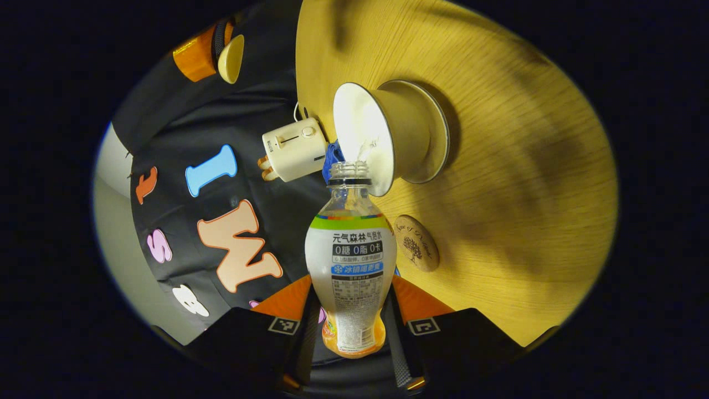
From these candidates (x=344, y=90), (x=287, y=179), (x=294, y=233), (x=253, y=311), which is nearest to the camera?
(x=253, y=311)

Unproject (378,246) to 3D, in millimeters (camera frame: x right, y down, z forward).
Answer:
(13, 27, 90)

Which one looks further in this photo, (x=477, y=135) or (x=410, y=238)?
(x=410, y=238)

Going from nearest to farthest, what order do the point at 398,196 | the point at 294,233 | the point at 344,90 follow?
1. the point at 344,90
2. the point at 398,196
3. the point at 294,233

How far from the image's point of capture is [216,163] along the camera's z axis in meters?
0.589

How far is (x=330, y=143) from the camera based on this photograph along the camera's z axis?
0.396 m

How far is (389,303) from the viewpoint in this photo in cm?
9.2

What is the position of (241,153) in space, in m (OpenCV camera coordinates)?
(-0.471, -0.232, 0.611)

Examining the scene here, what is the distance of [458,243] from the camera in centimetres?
12.7

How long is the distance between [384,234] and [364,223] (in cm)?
1.3

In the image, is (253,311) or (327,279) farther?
(327,279)

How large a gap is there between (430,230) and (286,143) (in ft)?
1.240

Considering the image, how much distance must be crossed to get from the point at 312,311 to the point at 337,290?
2.2cm

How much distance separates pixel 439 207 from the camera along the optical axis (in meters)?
0.134

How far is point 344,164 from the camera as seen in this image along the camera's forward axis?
10.5 cm

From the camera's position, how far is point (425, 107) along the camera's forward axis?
8.0 cm

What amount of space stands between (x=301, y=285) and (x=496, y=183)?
5.51 inches

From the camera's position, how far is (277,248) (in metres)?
0.633

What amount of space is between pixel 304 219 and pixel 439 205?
617mm

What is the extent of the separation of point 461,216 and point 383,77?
0.145 meters

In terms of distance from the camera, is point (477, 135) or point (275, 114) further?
point (275, 114)

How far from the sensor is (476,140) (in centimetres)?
7.4

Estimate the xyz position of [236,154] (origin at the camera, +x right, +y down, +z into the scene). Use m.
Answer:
(-0.499, -0.226, 0.607)
